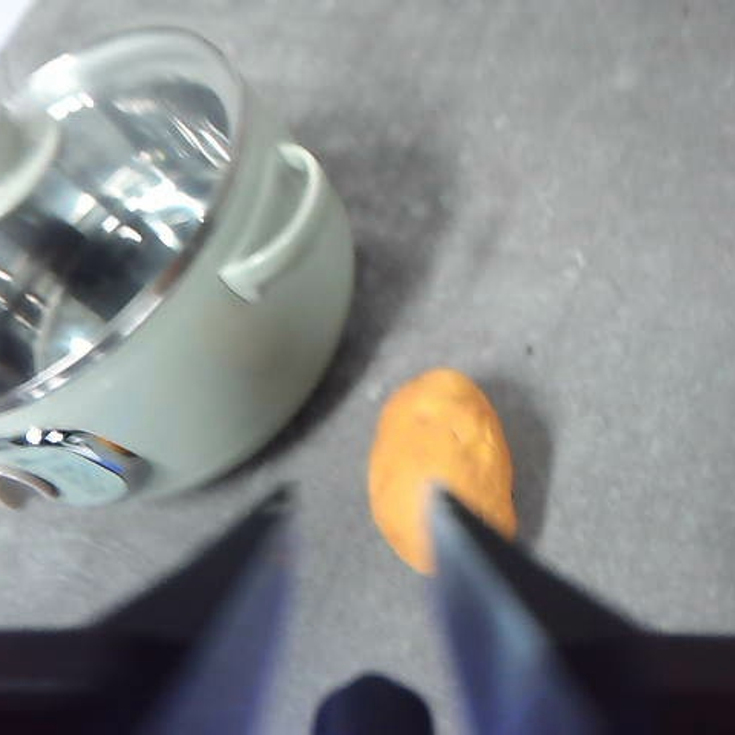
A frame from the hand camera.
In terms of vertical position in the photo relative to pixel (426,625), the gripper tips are further up.
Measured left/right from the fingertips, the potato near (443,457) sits 3.4cm to the right.
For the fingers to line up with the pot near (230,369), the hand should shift 6.2cm to the left.
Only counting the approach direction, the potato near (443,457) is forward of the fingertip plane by 13.7cm.
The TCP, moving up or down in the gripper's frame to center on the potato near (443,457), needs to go 6.6cm down.
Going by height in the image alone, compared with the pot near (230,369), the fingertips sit lower.
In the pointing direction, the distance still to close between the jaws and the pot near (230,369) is 18.7cm.
